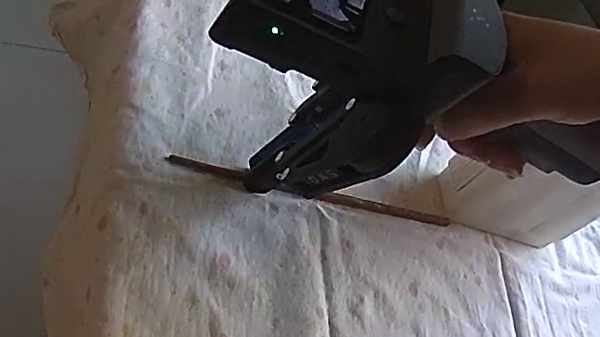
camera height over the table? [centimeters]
It's 27.9 cm up.
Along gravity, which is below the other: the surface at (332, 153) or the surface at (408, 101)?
The surface at (332, 153) is lower.
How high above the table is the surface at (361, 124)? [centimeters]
It's 11.5 cm up.
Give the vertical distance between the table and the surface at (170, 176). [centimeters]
Its height is 0.0 cm.
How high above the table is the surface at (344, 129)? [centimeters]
Its height is 10.3 cm.
